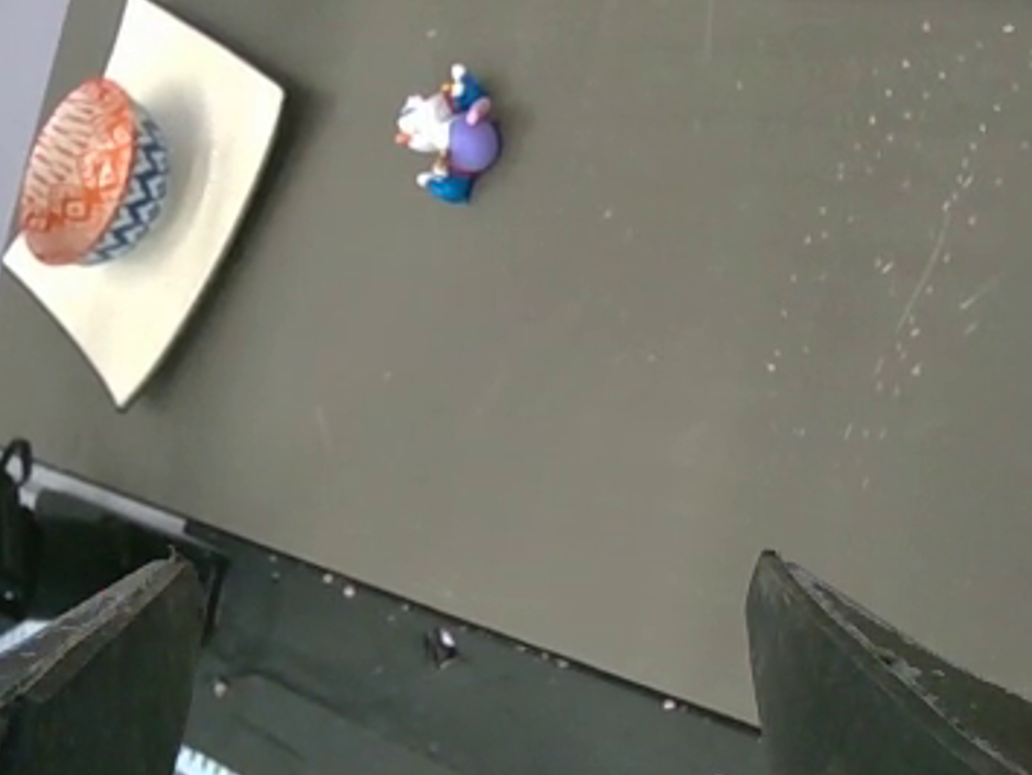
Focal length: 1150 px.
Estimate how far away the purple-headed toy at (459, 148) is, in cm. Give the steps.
Actual size: about 4.9 cm
Opposite edges: (424, 97), (479, 177)
Apparent size = sqrt((479 - 424)^2 + (177 - 97)^2) = 97 px
Distance from the camera = focal length * actual size / apparent size = 1150 * 4.9 / 97 = 58.1 cm
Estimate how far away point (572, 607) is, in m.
0.485
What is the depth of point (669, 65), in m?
0.504
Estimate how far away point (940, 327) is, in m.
0.409
